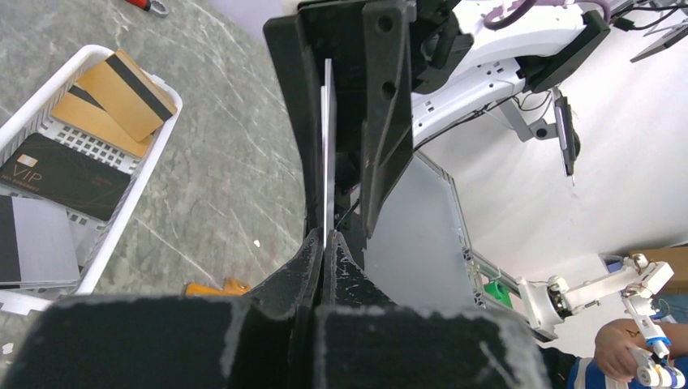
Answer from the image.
What is the depth value of the point at (323,19)? Use centimetres. Answer: 19 centimetres or so.
What is the depth value of the point at (146,223)? Use centimetres. Answer: 36 centimetres or so.
What is the depth value of the point at (272,119)? Use centimetres. Answer: 60 centimetres or so.
